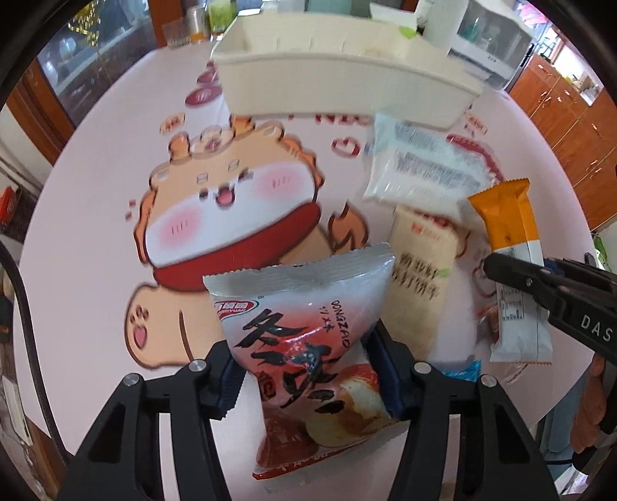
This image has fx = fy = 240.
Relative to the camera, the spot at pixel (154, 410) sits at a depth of 2.4 in.
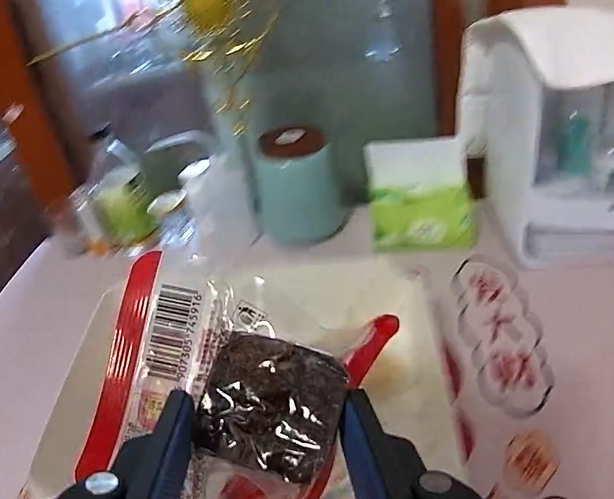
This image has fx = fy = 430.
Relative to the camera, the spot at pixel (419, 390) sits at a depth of 14.0 in.
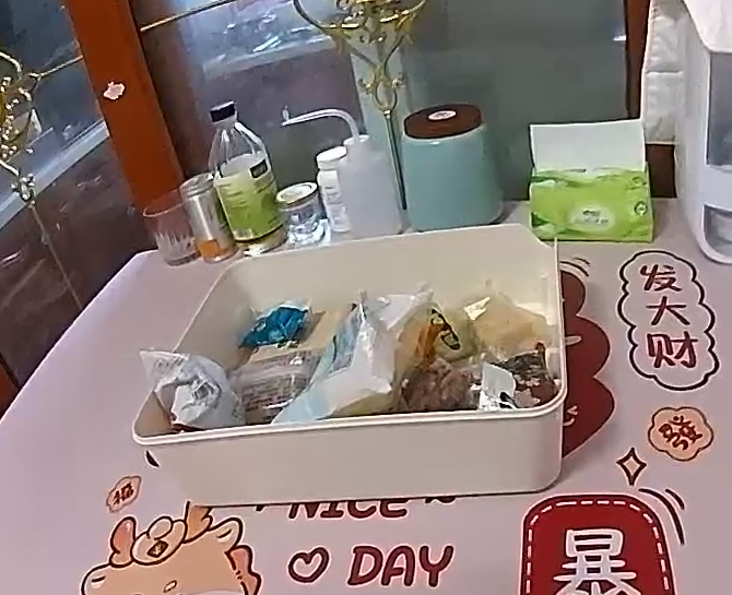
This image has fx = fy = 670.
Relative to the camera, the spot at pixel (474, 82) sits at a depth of 31.3 in.
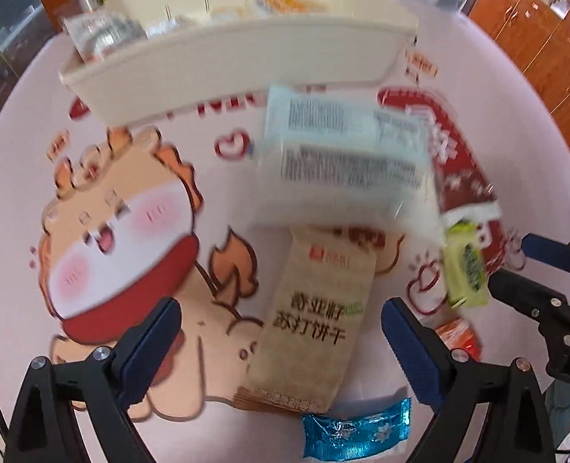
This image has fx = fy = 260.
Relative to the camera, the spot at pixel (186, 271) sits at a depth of 6.6 in.
